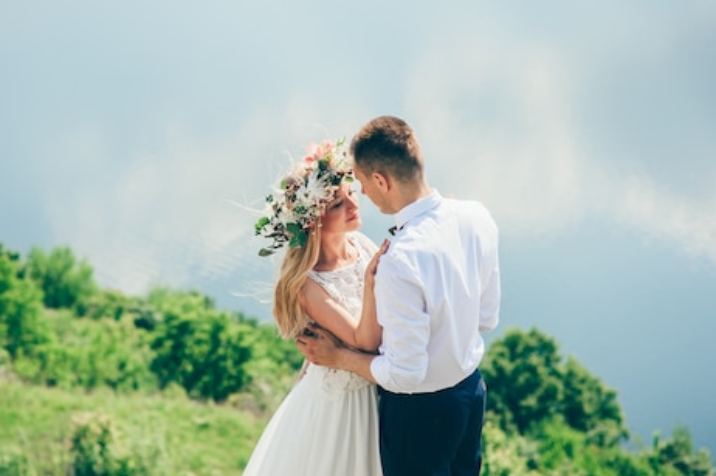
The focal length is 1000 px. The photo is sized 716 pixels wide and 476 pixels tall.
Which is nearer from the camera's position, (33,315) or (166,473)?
(166,473)

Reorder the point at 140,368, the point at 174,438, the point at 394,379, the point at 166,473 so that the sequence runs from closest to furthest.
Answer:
the point at 394,379 < the point at 166,473 < the point at 174,438 < the point at 140,368

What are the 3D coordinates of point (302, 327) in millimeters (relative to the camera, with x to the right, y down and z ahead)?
(-293, 477, 5290)

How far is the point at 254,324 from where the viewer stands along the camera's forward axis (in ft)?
256

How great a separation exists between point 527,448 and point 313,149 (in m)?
48.3

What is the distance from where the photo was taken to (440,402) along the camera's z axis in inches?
187

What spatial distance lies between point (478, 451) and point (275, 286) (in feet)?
4.51

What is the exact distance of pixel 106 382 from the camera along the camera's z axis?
63363 mm

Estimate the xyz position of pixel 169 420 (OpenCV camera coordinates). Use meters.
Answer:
(-10.97, 10.66, 57.80)

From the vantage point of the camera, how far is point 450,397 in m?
4.78

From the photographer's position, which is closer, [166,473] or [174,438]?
[166,473]

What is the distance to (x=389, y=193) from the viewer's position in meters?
4.85

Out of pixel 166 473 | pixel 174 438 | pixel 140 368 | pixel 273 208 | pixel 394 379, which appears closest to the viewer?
pixel 394 379

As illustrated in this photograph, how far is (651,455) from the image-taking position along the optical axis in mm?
58551

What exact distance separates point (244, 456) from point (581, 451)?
1853 cm

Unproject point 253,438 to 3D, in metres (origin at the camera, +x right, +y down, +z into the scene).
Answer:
(-6.07, 11.60, 57.75)

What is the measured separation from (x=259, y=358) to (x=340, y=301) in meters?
63.5

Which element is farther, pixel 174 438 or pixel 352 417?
pixel 174 438

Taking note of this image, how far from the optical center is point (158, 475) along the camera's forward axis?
4473 cm

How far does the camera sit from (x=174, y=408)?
60.1 m

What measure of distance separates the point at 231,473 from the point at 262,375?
46.9 ft

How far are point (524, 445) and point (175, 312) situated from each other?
2907cm

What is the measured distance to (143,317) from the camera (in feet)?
259
